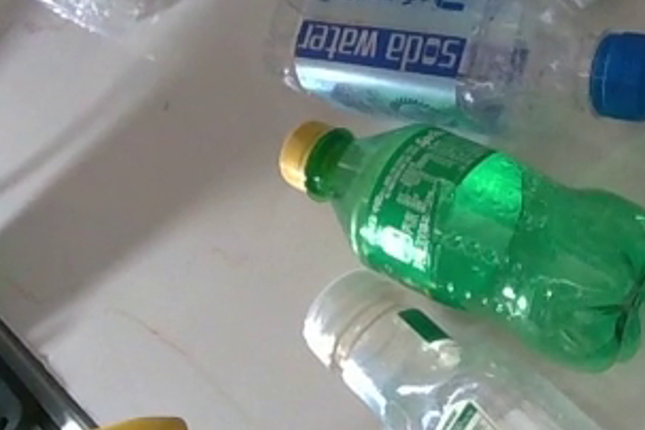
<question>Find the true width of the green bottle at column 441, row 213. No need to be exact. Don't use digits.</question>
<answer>six centimetres</answer>
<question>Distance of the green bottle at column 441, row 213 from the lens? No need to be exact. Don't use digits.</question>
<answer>twenty-nine centimetres</answer>
